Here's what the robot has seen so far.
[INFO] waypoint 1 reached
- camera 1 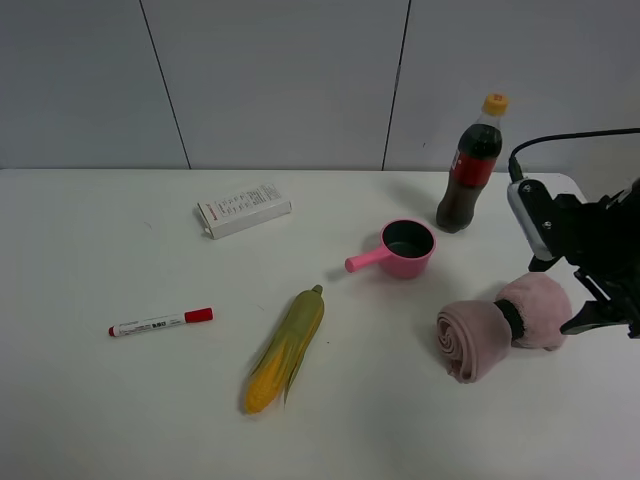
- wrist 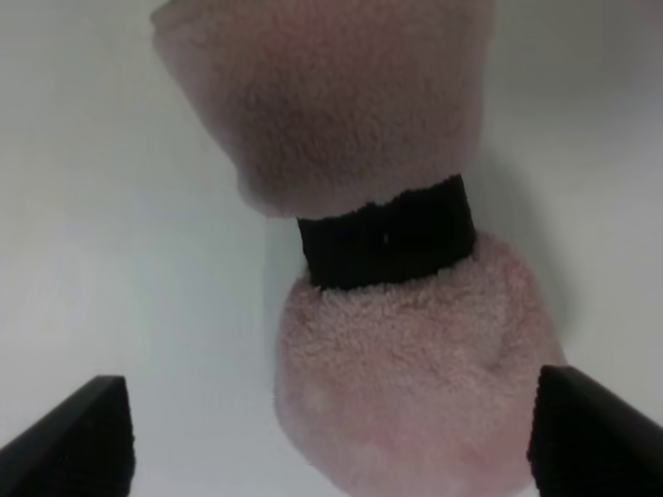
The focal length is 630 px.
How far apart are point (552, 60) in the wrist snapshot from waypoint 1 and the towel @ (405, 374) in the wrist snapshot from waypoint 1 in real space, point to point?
The straight-line distance between point (552, 60) in the wrist snapshot from waypoint 1 and the towel @ (405, 374) in the wrist snapshot from waypoint 1 is 13.4cm.
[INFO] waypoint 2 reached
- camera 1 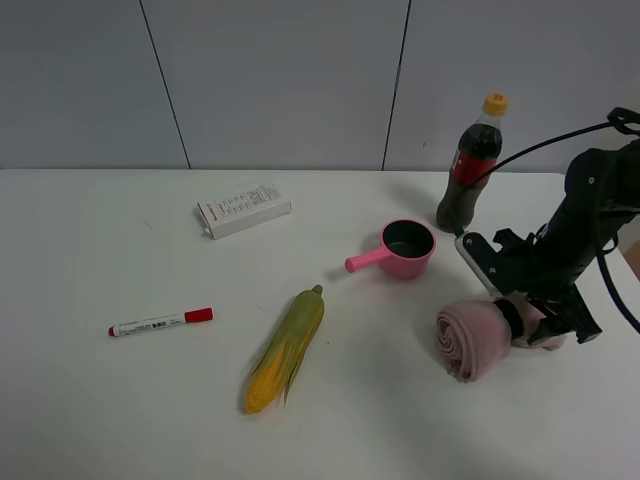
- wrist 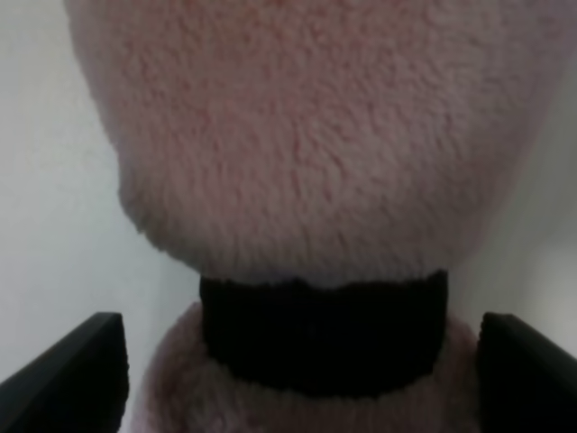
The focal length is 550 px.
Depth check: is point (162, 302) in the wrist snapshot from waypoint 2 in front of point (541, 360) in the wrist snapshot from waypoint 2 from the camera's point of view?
no
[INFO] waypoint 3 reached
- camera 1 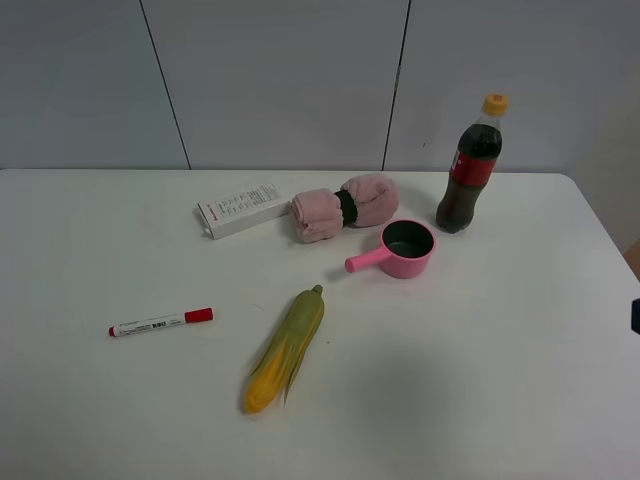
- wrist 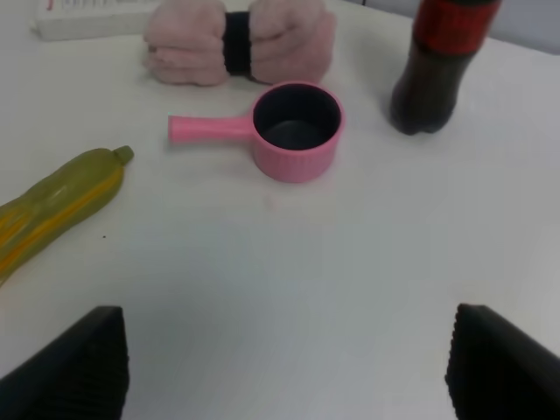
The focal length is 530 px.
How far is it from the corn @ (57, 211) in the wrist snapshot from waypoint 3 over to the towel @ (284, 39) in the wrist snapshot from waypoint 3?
A straight line from the corn @ (57, 211) in the wrist snapshot from waypoint 3 to the towel @ (284, 39) in the wrist snapshot from waypoint 3 would be 26.2cm long.
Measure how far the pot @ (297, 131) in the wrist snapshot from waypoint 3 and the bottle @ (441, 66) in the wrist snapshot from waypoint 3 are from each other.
The distance separating the pot @ (297, 131) in the wrist snapshot from waypoint 3 and the bottle @ (441, 66) in the wrist snapshot from waypoint 3 is roughly 15.3cm.
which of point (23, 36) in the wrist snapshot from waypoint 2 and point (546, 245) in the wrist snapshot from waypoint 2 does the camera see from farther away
In terms of distance to the camera, between point (23, 36) in the wrist snapshot from waypoint 2 and point (546, 245) in the wrist snapshot from waypoint 2 the larger belongs to point (546, 245) in the wrist snapshot from waypoint 2.
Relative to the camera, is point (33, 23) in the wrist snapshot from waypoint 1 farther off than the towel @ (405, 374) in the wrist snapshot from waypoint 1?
yes
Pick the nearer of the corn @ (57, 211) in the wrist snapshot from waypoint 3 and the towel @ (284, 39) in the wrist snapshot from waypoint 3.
Between the corn @ (57, 211) in the wrist snapshot from waypoint 3 and the towel @ (284, 39) in the wrist snapshot from waypoint 3, the one closer to the camera is the corn.
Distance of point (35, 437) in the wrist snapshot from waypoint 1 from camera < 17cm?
yes
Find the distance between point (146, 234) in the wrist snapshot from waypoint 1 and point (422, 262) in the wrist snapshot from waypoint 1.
Taking depth into account, point (146, 234) in the wrist snapshot from waypoint 1 and point (422, 262) in the wrist snapshot from waypoint 1 are 11.2cm apart.
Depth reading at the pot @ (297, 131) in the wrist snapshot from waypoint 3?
Relative to the camera, the pot @ (297, 131) in the wrist snapshot from waypoint 3 sits at a depth of 54.5cm.
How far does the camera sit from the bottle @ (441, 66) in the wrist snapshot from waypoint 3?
The scene depth at the bottle @ (441, 66) in the wrist snapshot from waypoint 3 is 46.5cm.
